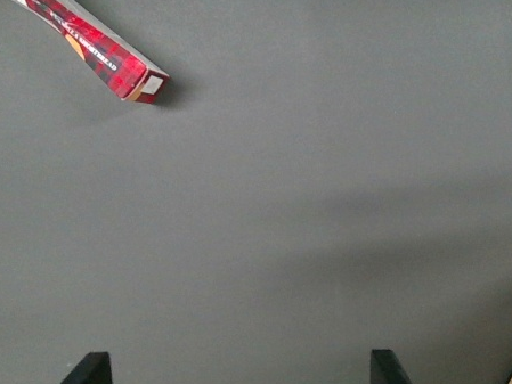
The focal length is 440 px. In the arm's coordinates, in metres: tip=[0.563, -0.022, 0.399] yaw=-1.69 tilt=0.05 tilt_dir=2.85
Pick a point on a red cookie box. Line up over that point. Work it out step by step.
Red cookie box: at (51, 18)
Where the gripper would land: (261, 186)
Gap right in the picture ≈ -0.189 m
Gap up in the picture ≈ 0.176 m
Picture right, in the arm's axes = (cos(yaw), sin(yaw)) = (cos(-1.69), sin(-1.69)) = (-0.119, -0.993)
Picture up, in the arm's axes = (-sin(yaw), cos(yaw)) = (0.993, -0.119)
Move = gap right * picture right + gap up * picture up = -0.189 * (-0.119, -0.993) + 0.176 * (0.993, -0.119) = (0.197, 0.167) m
Goal = tip + move = (0.563, -0.022) + (0.197, 0.167) = (0.760, 0.145) m
Length of the move = sqrt(0.197^2 + 0.167^2) = 0.258 m
Lined up to begin with (within 0.02 m)? 0.258 >= 0.02, so no
